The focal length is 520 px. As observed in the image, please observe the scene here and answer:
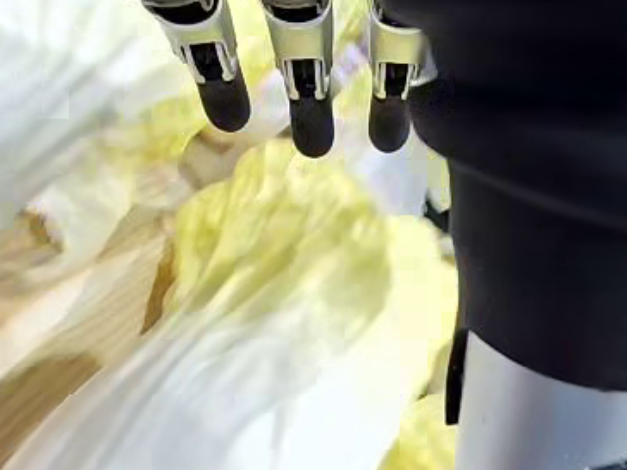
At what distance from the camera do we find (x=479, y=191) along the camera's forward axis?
64mm

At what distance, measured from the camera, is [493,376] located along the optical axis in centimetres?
6.9

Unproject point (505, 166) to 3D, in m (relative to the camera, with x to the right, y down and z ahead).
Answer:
(0.021, -0.008, 0.055)

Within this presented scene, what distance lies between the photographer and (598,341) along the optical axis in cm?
5.8

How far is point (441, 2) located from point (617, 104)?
0.072ft

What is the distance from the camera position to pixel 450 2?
5.5cm

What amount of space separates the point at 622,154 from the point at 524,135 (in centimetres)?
1.0

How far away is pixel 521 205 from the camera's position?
0.060m

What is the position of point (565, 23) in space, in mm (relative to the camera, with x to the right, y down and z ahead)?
(24, -21, 47)

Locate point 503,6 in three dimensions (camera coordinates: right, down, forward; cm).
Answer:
(1.9, -2.3, 5.0)

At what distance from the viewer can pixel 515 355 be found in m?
0.065

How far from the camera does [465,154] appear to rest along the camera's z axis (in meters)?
0.058

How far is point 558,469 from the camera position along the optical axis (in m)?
0.067

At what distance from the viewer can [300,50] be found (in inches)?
6.12
